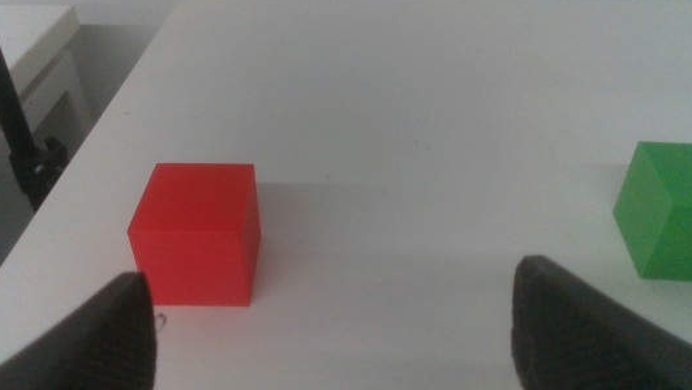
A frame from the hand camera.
**Question:** Which way, and how far, should the hand shift sideways to be centered on the green cube located at [680, 210]?
**Answer:** 164 millimeters right.

**Question:** Where does the red cube located at [196, 234] sit laterally compared with the fingertips?
**Answer:** 60 millimeters left.

**Question:** remaining fingertip advance to the red cube located at [196, 234]?
**Answer:** 137 millimeters.

**Question:** How far is the green cube located at [680, 210] in front of your fingers, counting only the gripper's forward direction?
**Answer:** 147 millimeters.

